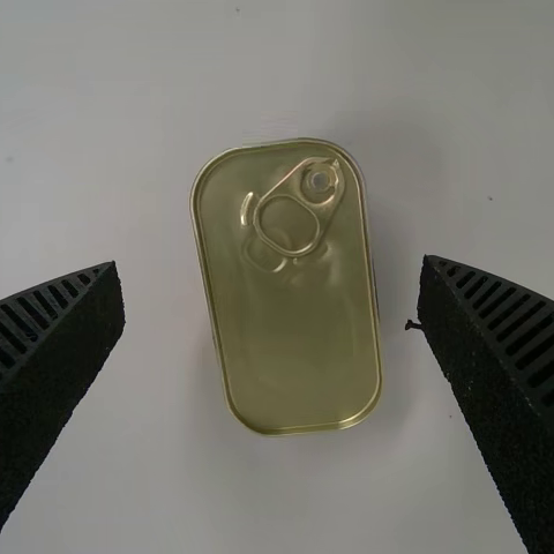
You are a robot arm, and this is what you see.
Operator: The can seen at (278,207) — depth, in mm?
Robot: Close to 149 millimeters.
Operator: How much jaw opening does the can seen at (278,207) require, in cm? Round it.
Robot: Best guess: 6 centimeters.
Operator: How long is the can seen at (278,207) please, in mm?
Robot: Estimated 101 millimeters.
